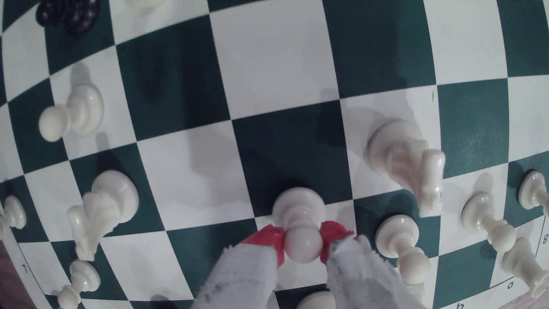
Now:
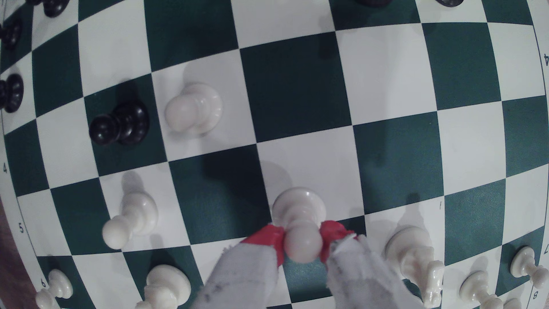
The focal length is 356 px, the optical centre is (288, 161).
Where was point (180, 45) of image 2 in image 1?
out of view
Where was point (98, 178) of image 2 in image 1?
[50, 80]
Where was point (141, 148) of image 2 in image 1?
[93, 38]
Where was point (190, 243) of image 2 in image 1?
[138, 140]
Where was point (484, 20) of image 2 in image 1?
out of view
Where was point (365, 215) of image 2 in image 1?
[341, 102]
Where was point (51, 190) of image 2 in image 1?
[10, 104]
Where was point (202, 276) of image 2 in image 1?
[150, 182]
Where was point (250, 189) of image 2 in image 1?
[203, 69]
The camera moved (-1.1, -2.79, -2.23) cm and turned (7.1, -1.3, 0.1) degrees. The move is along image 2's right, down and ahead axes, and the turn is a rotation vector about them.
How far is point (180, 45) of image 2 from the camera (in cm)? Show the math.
Match in image 1: out of view, so can't triangulate
Depth ≈ 12.7 cm
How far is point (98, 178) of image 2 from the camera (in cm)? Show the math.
Match in image 1: (50, 80)
Lens distortion: too large to triangulate
Depth ≈ 13.8 cm
